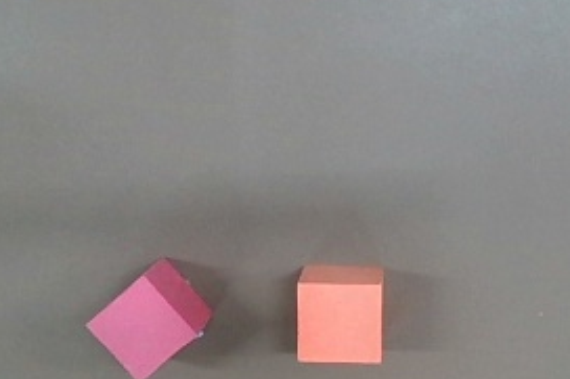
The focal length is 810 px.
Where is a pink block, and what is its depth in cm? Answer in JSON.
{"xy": [156, 317], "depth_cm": 58.6}
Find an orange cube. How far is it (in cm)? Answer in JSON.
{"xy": [338, 296], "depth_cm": 58.7}
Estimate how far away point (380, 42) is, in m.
0.614
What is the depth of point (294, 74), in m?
0.618
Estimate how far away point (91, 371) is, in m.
0.656
